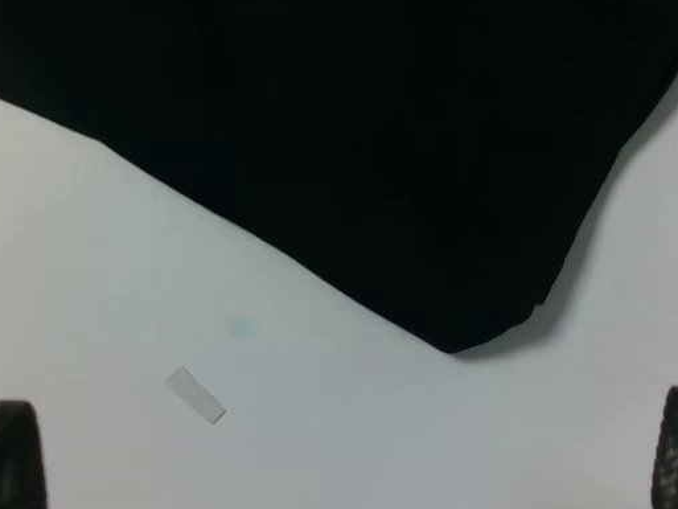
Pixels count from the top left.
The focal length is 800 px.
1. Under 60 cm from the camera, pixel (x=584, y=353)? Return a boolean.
True
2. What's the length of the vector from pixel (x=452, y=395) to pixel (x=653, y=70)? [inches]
About 6.3 in
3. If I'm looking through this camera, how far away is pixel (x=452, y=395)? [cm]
About 36.6 cm
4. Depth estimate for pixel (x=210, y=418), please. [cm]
About 37.4 cm
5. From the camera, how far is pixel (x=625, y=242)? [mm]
About 358 mm
